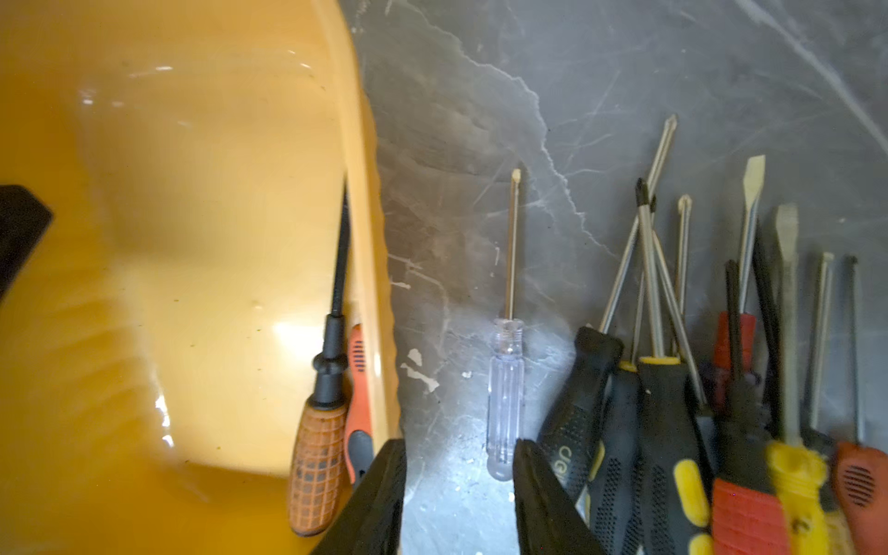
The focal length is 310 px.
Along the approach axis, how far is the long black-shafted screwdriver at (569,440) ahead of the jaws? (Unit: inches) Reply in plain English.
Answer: Estimated 1.2 inches.
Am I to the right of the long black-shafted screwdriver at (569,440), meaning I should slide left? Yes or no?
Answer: No.
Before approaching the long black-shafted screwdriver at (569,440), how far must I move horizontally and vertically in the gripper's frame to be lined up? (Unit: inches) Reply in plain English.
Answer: It's 2.0 inches to the right and 1.2 inches down.
